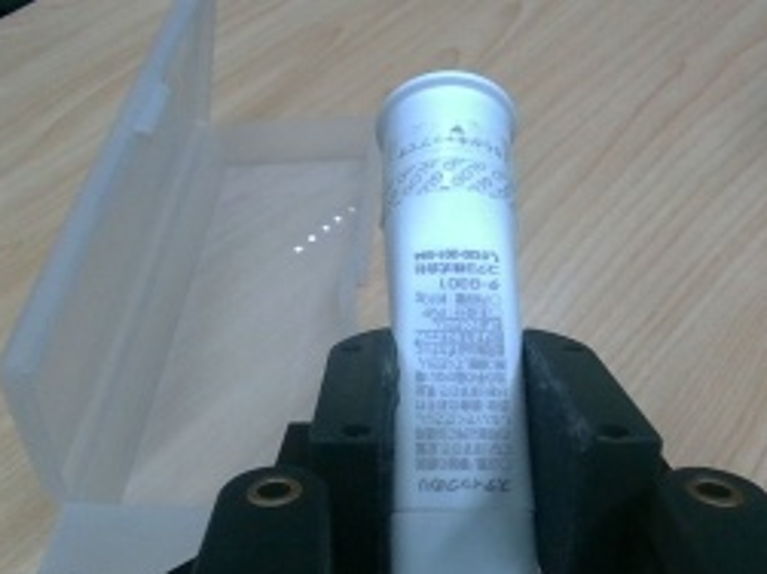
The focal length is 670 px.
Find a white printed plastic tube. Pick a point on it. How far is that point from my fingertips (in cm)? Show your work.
Where the fingertips would meet: pixel (450, 410), depth ≈ 11.4 cm
White printed plastic tube: pixel (450, 306), depth ≈ 10.1 cm
Ahead = object depth - fingertip depth = 10.1 - 11.4 = -1.3 cm
Right of the fingertips ≈ -0.1 cm
Down from the fingertips ≈ -1.7 cm
Total distance = √(ahead² + right² + down²) = √((-1.3)² + (-0.1)² + (-1.7)²) = 2.1 cm
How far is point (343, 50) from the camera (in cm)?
33.0
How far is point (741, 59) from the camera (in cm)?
29.3
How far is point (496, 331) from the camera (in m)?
0.10
